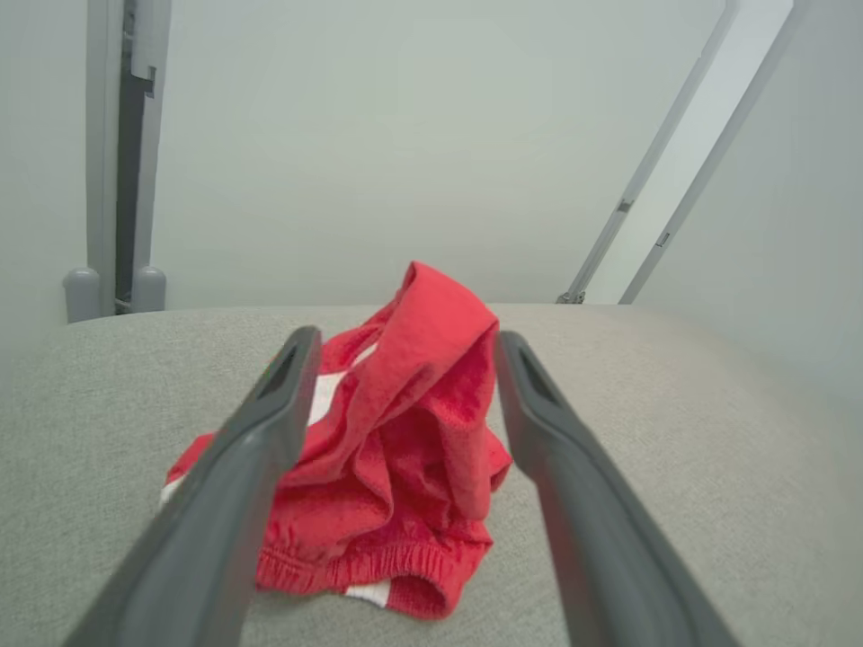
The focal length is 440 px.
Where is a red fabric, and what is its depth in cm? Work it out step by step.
Pixel: (379, 510)
Edge pixels: (367, 583), (445, 276)
Span in the image = sqrt((445 - 367)^2 + (583 - 276)^2) = 317 px
True span: about 13.9 cm
Depth = focal length * true span / span in the image = 440 * 13.9 / 317 = 19.3 cm
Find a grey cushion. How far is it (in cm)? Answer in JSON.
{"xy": [778, 492], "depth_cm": 35.5}
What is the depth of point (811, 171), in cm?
74.4
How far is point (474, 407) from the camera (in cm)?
17.6
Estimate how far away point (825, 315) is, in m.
0.733
